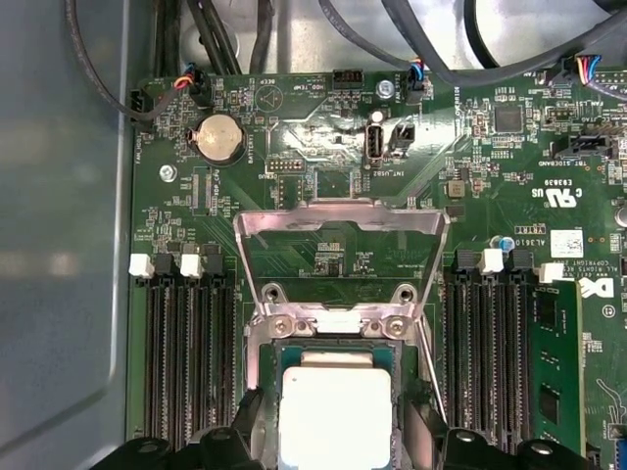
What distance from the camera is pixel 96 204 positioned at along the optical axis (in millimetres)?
151

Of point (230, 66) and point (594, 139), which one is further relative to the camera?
point (230, 66)

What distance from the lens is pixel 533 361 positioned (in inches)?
5.96

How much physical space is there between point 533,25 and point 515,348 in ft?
0.486

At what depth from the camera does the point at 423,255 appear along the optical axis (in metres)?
0.163

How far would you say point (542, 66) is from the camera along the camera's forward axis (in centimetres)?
15.7

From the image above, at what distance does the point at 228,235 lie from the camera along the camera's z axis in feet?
0.553

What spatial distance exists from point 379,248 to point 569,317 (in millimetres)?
72

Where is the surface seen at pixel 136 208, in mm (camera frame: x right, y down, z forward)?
(-78, -14, 171)

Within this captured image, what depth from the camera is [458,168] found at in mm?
164

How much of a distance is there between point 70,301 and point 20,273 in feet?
0.080

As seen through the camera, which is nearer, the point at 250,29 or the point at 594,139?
the point at 594,139

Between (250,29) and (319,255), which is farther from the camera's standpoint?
(250,29)

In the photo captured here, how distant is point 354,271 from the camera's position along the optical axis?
0.164m

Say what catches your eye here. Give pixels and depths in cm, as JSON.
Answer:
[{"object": "green memory stick", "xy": [556, 361], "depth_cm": 13.7}]

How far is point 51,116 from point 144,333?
9.0 cm

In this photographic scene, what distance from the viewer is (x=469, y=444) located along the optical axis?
0.098 meters

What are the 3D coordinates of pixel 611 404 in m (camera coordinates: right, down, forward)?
(0.122, 0.067, 0.156)
